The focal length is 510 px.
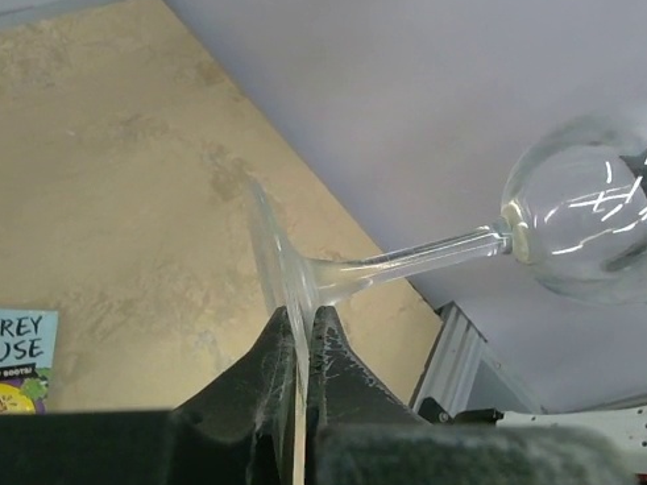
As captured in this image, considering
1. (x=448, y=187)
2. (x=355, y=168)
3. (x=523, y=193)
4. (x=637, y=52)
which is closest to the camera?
(x=523, y=193)

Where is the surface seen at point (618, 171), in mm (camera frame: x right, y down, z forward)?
(88, -21, 149)

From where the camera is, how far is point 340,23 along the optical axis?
71.6 cm

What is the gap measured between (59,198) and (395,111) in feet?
1.511

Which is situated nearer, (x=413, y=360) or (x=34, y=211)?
(x=34, y=211)

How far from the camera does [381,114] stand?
0.762m

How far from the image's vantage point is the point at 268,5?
75.0 centimetres

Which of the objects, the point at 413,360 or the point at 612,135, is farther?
the point at 413,360

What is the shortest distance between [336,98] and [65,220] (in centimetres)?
42.5

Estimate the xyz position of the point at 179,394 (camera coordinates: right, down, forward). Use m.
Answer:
(-0.150, 0.159, 0.544)

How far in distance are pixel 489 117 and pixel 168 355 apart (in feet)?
1.674

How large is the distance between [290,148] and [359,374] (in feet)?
2.461

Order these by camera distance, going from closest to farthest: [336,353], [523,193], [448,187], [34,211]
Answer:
[336,353]
[523,193]
[34,211]
[448,187]

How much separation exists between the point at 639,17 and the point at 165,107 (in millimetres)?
593

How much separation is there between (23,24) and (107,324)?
1.260 feet

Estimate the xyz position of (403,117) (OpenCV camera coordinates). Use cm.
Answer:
(11.9, -18.4, 74.9)

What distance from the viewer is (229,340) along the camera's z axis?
23.95 inches

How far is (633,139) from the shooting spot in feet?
0.514

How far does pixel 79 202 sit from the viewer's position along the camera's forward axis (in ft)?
1.849

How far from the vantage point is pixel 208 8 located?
79.4 cm

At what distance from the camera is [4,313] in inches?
17.85

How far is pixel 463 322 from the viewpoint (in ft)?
2.958

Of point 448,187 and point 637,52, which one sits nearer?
point 637,52
